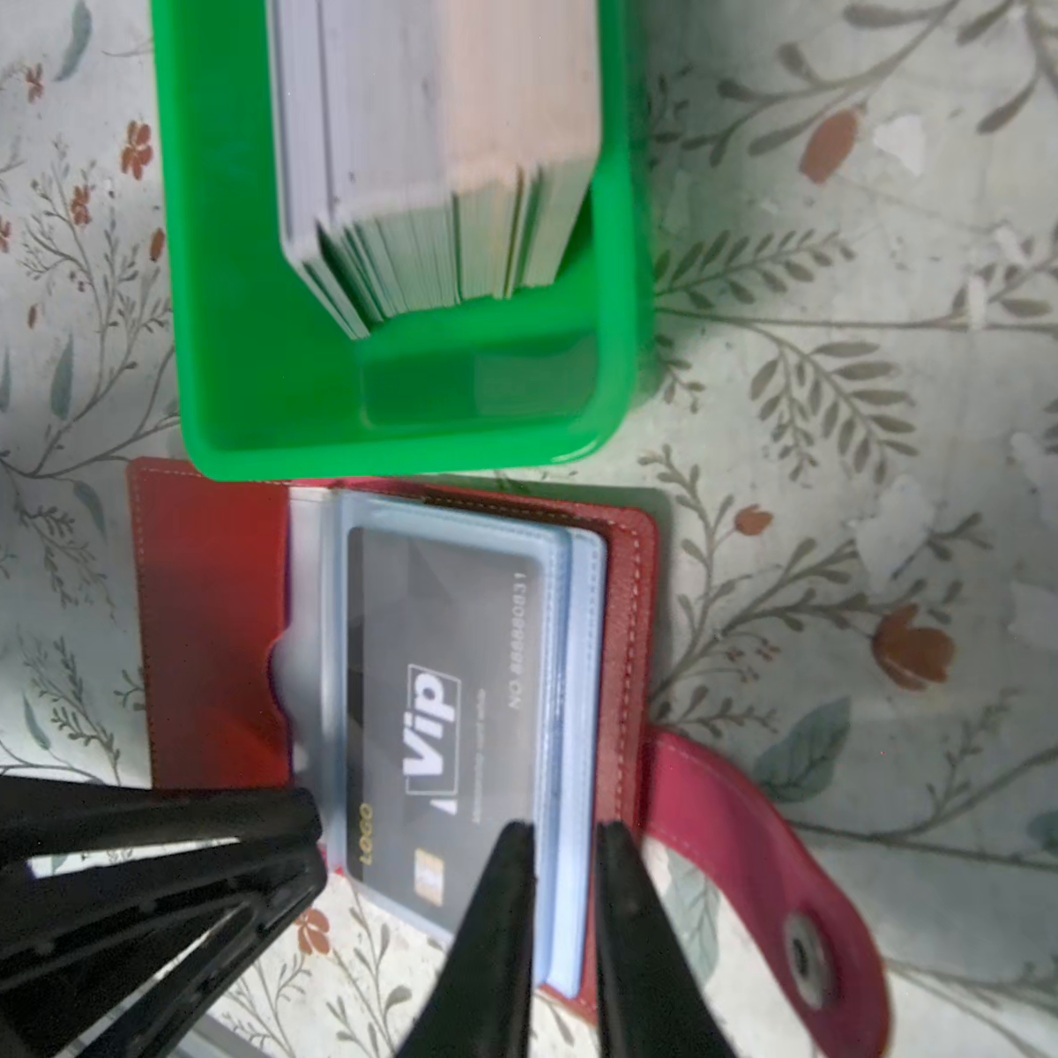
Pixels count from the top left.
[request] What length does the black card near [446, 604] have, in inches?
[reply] 3.3 inches
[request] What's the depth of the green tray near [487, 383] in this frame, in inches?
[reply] 5.2 inches
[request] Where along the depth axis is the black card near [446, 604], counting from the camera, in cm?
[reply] 12.9 centimetres
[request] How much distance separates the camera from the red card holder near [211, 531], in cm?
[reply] 16.1 centimetres
